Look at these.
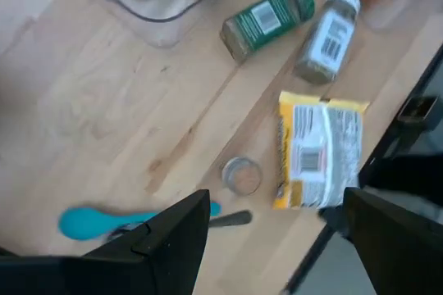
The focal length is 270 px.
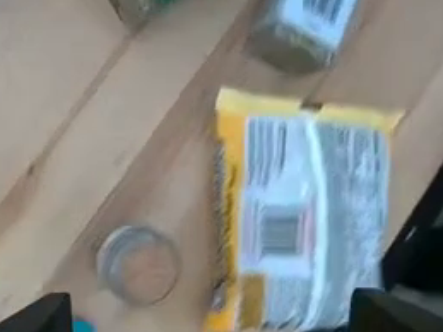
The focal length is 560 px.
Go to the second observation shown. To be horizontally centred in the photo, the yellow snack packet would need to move left.
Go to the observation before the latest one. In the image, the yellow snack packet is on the right.
